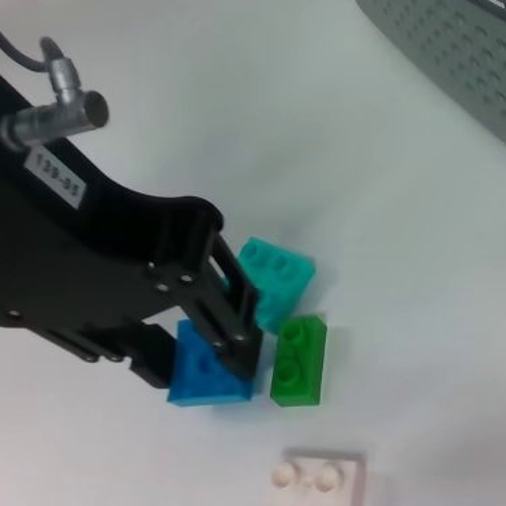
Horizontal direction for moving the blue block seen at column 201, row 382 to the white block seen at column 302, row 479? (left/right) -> right
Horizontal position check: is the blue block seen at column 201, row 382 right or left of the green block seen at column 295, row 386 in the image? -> left
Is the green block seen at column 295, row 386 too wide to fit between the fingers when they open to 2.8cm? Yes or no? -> no
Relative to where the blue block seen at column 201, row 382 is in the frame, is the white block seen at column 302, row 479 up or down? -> down
